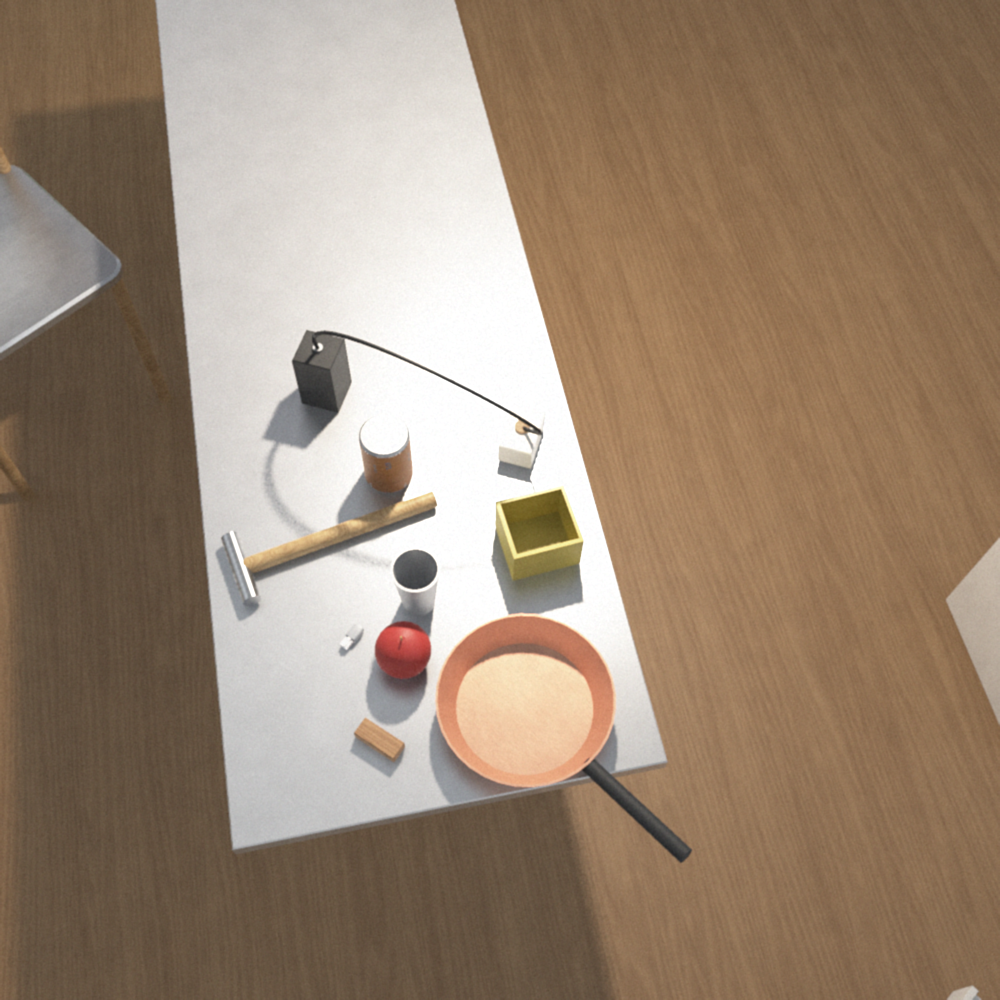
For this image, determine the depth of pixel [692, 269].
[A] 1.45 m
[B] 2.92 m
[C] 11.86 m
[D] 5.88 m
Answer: [B]
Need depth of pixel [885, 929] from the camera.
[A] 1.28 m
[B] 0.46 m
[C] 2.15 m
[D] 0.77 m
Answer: [C]
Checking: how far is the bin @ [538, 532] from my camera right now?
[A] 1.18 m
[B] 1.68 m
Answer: [B]
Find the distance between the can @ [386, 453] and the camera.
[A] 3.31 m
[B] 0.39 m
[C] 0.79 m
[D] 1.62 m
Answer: [D]
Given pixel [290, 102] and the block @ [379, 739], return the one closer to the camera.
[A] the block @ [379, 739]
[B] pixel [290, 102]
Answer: [A]
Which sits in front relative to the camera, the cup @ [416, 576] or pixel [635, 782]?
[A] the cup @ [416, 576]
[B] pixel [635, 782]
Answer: [A]
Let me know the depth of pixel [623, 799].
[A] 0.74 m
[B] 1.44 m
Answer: [B]
